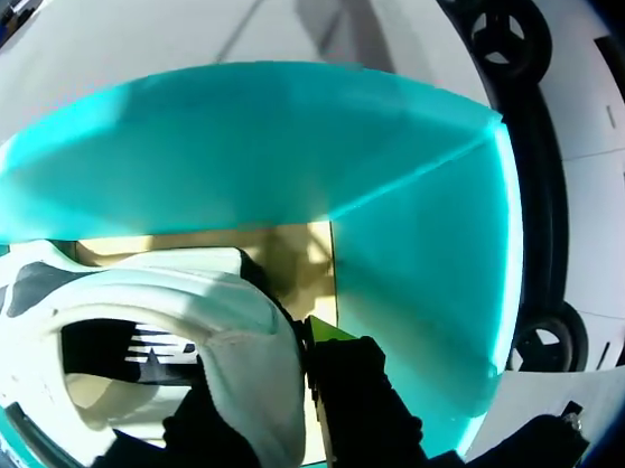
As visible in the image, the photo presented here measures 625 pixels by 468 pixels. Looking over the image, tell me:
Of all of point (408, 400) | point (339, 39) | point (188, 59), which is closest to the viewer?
point (408, 400)

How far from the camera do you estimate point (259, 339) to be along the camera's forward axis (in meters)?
0.068

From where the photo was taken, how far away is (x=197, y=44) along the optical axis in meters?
0.149

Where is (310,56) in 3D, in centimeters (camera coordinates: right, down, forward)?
(0.1, -16.4, 17.4)

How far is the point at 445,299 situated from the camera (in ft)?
0.215

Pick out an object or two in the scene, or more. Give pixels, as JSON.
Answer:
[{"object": "white trainer", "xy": [120, 288]}]

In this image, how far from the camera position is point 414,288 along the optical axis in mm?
82

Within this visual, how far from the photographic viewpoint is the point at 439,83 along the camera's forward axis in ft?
0.695

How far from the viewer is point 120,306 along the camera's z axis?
0.061 m

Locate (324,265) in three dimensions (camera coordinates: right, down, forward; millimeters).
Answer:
(9, 23, 171)

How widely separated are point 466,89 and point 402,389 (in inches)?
13.57

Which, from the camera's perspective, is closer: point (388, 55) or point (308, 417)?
point (308, 417)

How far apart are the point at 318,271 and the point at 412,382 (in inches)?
4.12

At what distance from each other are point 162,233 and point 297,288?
0.102 m

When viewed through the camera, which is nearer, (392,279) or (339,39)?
(392,279)

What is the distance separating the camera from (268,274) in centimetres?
16.2

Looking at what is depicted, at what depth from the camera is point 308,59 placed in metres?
0.174

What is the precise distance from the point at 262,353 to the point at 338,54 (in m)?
0.244
